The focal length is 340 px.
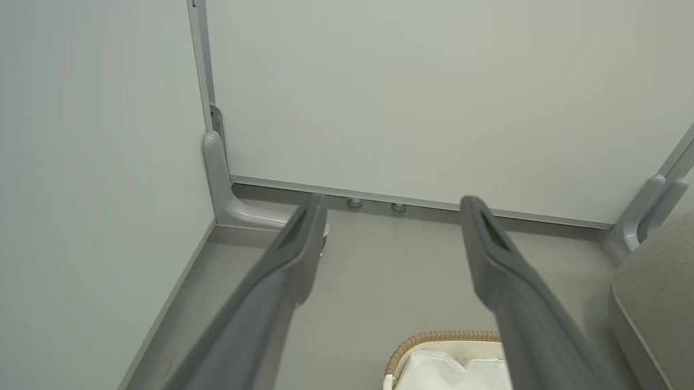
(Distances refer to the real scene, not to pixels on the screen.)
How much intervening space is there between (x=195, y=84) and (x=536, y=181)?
2.253 feet

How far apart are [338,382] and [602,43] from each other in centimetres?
71.6

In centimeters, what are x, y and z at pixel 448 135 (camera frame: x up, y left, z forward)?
(12.0, -20.4, 65.2)

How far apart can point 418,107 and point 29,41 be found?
0.527m

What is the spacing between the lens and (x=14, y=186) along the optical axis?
0.250 m

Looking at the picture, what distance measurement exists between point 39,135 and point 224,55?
38.1 cm

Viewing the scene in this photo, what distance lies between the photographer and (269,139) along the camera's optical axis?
0.687 meters

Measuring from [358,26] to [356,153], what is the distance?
0.245 meters

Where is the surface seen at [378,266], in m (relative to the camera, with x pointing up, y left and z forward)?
(-0.149, -0.068, 0.699)

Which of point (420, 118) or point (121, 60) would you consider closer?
point (121, 60)

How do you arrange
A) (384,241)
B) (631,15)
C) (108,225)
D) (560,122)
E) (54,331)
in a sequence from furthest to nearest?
(384,241) → (560,122) → (631,15) → (108,225) → (54,331)

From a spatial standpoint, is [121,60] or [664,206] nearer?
[121,60]

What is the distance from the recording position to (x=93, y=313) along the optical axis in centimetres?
35.5

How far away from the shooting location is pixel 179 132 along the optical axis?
469 mm

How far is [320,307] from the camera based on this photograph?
61.6cm

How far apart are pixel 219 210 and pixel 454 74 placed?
1.607ft

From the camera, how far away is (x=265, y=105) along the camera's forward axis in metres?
0.641

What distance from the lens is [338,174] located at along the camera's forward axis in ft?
2.388

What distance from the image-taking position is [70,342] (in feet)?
1.071

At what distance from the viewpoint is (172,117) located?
446 mm

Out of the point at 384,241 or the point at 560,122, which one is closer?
the point at 560,122

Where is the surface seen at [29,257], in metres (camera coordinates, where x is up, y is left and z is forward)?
(-0.048, 0.243, 0.270)

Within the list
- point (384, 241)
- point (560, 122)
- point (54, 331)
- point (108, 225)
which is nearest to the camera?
point (54, 331)
